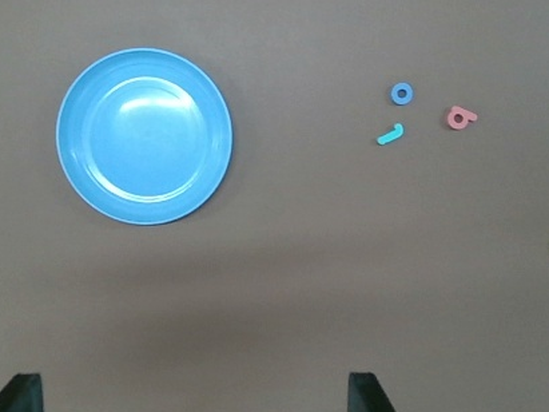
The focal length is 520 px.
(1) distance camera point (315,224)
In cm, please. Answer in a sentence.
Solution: The estimated depth of point (315,224) from the camera is 63.2 centimeters.
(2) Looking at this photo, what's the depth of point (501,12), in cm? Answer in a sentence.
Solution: The distance between the lens and point (501,12) is 61.7 centimeters.
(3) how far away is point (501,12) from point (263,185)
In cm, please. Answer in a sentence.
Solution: A straight line from point (263,185) to point (501,12) would be 34.3 centimeters long.
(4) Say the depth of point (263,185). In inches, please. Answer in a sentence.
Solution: The camera is separated from point (263,185) by 24.4 inches.
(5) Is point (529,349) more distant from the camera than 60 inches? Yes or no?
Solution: No.
